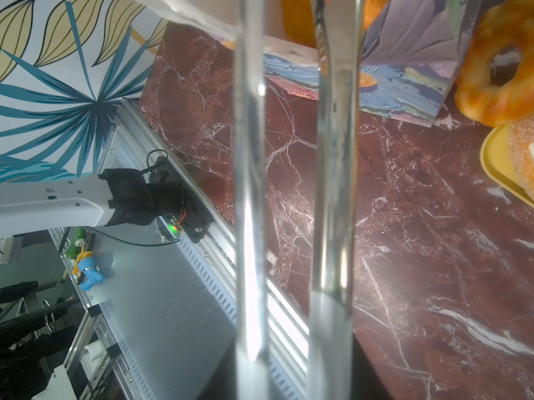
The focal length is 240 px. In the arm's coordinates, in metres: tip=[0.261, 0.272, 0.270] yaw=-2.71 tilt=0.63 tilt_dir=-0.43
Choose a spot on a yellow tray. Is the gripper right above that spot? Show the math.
Yellow tray: at (494, 167)
Spot straight below the gripper: (374, 226)
Gap right in the image ≈ 0.127 m
Gap up in the image ≈ 0.071 m
Image right, in the arm's axes = (cos(yaw), sin(yaw)) = (cos(-2.71), sin(-2.71)) = (-0.908, -0.418)
Image up, in the arm's axes = (-sin(yaw), cos(yaw)) = (0.418, -0.908)
Move = gap right × image right + gap up × image up = 0.127 × (-0.908, -0.418) + 0.071 × (0.418, -0.908) = (-0.086, -0.118) m
Target = tip + move = (0.261, 0.272) + (-0.086, -0.118) = (0.175, 0.154) m
Length of the move = √((-0.086)² + (-0.118)²) = 0.146 m
Lined up (within 0.02 m)? 0.146 ≥ 0.02, so no
